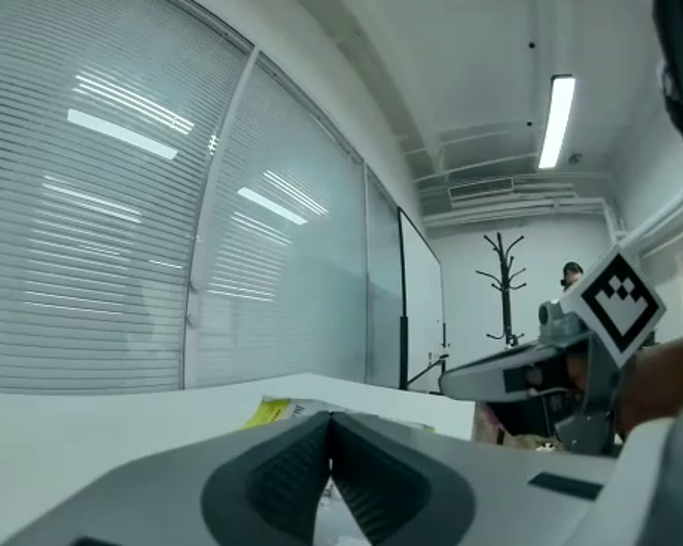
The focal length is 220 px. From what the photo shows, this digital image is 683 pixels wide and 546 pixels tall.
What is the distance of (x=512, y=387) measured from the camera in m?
0.137

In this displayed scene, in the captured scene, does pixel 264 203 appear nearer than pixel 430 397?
No

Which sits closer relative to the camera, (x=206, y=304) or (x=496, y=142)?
(x=206, y=304)

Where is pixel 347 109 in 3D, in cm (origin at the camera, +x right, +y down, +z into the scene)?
(6.3, -130.9, 162.2)

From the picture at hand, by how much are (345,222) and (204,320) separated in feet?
3.194

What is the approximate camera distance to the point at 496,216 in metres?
2.812

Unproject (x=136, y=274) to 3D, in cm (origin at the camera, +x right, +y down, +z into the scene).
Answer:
(-49.8, -1.0, 42.7)

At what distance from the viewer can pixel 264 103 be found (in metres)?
0.872

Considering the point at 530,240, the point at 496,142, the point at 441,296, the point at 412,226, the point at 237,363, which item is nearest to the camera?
the point at 237,363

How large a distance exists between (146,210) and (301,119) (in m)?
0.956

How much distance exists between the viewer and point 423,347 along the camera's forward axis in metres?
1.199

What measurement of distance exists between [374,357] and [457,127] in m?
2.727

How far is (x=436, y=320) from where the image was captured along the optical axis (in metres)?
1.626

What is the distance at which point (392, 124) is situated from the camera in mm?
2538

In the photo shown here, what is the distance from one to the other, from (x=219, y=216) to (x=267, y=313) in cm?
36.4

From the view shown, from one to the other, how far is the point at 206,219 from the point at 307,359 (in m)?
0.663

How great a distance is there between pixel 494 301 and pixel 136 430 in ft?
11.739

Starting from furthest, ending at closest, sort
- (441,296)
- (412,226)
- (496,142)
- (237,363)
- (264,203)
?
(496,142) > (441,296) > (412,226) > (264,203) > (237,363)

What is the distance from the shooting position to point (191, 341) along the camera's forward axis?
0.513 metres

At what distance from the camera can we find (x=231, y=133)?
2.345 ft

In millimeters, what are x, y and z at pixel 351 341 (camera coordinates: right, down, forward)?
(61, 382, 1217)

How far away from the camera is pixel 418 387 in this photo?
2.307 metres

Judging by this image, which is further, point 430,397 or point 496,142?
point 496,142
